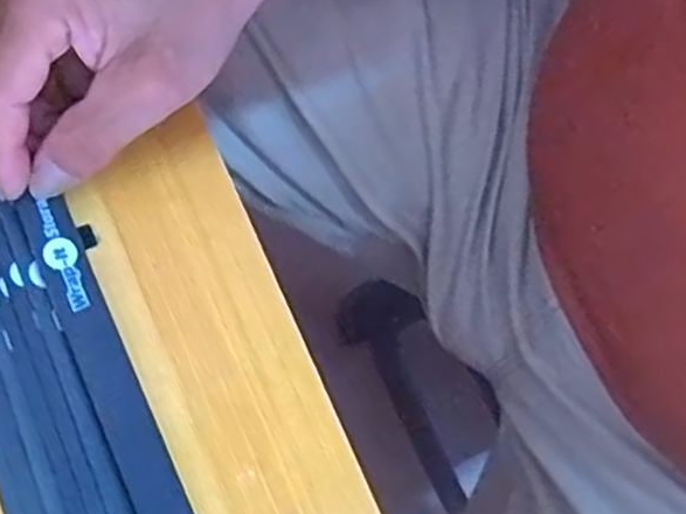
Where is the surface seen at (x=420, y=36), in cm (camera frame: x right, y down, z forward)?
(3.6, -11.0, 42.4)

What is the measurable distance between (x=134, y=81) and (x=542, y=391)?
0.249 metres

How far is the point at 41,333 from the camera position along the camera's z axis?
0.294 metres

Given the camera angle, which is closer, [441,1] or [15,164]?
[15,164]

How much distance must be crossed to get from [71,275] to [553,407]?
239mm

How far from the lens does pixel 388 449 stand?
2.587 ft

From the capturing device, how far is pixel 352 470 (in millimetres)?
302

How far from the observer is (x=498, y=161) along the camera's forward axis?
43.5cm

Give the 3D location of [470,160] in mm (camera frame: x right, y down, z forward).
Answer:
(63, -49, 441)

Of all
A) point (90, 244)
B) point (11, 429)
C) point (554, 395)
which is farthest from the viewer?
point (554, 395)

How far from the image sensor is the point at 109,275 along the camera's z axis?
0.313m

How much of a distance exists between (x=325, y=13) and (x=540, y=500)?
262 mm

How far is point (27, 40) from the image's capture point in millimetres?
264

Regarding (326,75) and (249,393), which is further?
(326,75)

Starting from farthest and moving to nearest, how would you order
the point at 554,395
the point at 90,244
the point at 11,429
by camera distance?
the point at 554,395
the point at 90,244
the point at 11,429

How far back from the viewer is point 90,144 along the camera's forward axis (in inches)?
11.42

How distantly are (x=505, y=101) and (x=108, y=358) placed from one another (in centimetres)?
24.8

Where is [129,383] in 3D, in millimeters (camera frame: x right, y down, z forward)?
(-80, 47, 295)

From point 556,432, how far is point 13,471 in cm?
25.7

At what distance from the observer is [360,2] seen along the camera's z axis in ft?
1.366

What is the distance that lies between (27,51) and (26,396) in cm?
12.5

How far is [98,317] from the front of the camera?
0.300 m

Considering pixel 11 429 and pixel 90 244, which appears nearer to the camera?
pixel 11 429
